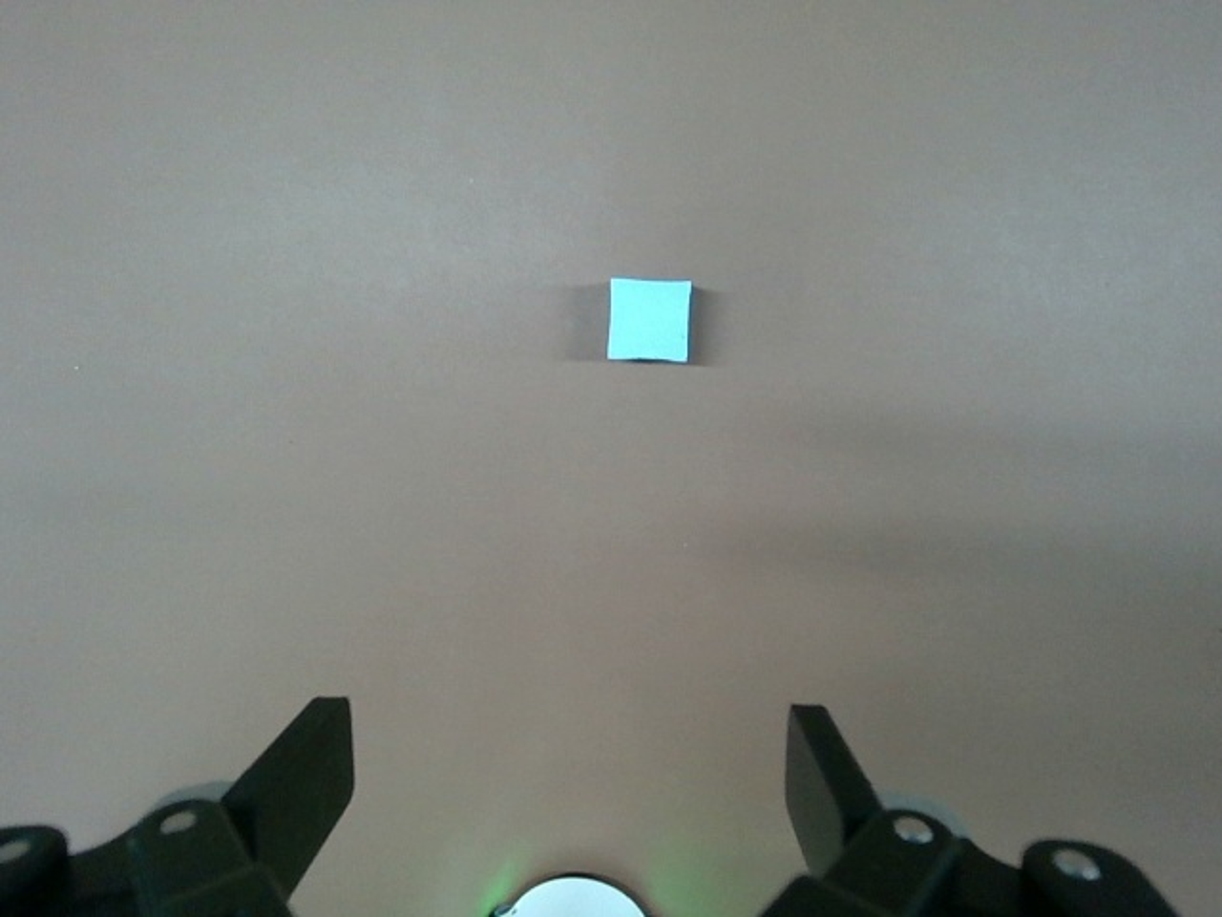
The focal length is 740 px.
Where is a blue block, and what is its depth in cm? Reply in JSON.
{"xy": [652, 321], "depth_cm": 54.6}
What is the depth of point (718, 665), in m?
0.662
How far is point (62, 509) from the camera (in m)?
0.666
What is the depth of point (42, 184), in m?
0.611
